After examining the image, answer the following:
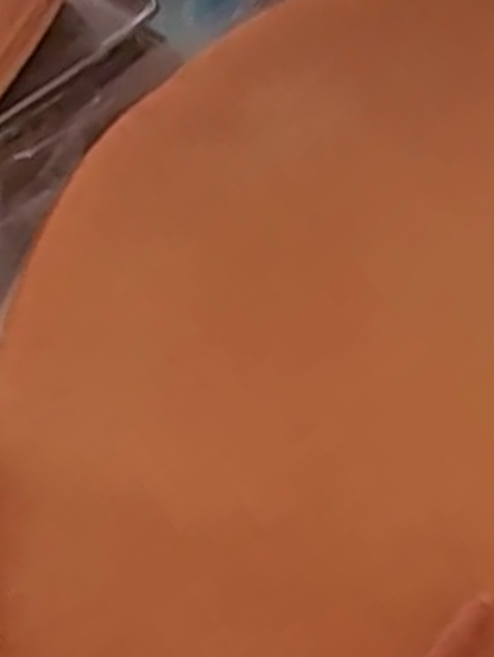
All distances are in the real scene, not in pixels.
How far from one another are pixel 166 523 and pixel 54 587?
62 mm

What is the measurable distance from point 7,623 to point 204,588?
0.09 meters

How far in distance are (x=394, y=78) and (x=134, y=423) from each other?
304 millimetres

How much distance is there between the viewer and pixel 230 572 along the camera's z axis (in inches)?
16.96

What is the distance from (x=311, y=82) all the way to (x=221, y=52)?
7.1cm

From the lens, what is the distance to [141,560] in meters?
0.43

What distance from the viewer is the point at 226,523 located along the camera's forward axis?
0.45 metres

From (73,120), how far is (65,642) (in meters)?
0.36

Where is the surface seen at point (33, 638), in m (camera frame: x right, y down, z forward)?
(-0.094, 0.137, 0.398)

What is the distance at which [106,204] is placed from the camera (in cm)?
54.3

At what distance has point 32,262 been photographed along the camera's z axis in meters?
0.53

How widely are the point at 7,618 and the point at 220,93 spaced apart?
36.2 cm

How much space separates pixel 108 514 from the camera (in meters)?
0.44

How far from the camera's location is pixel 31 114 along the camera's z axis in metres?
0.63

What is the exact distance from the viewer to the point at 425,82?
24.88 inches

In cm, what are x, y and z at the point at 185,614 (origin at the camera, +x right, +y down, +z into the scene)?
(-2.8, 13.0, 41.5)

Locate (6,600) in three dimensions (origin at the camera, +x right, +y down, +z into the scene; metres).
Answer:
(-0.109, 0.124, 0.409)

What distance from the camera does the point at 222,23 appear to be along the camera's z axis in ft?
2.29
